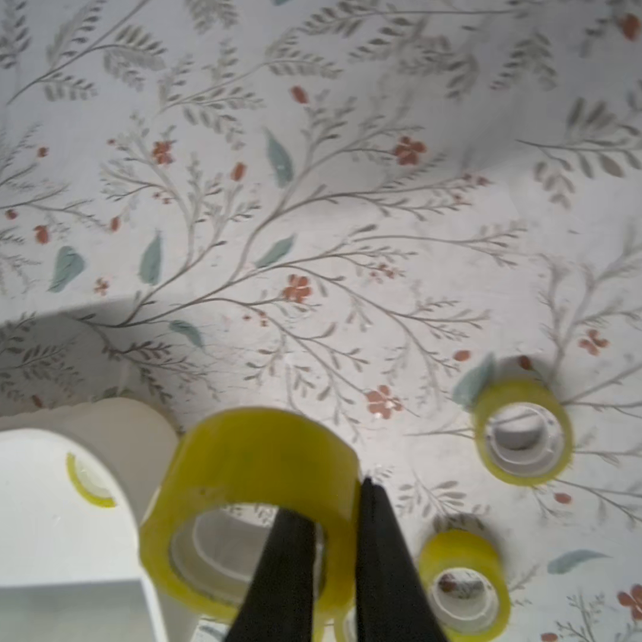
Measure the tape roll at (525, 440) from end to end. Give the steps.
Real size ~ 4.5 cm
Opposite edges: (474, 435), (572, 430)
Size in pixels = sqrt((572 - 474)**2 + (435 - 430)**2) = 98 px
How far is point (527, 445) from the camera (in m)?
0.210
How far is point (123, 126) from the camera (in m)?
0.232
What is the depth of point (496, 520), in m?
0.221
